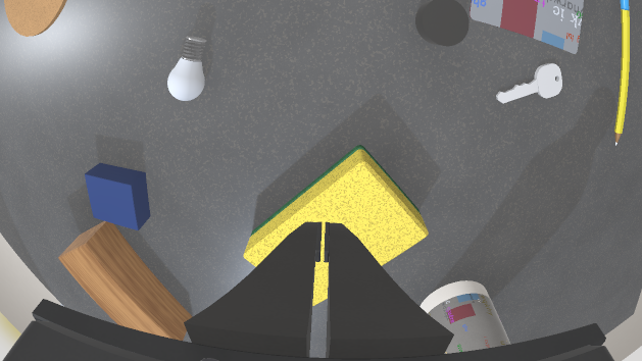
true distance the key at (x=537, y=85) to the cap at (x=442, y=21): 3.1 inches
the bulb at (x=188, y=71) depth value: 5.7 inches
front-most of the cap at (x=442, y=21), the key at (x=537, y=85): The cap
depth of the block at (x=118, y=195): 7.1 inches
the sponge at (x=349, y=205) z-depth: 6.6 inches
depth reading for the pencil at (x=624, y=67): 5.4 inches
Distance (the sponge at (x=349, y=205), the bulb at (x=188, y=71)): 4.4 inches
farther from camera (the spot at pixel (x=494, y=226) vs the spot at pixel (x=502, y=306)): The spot at pixel (x=502, y=306)
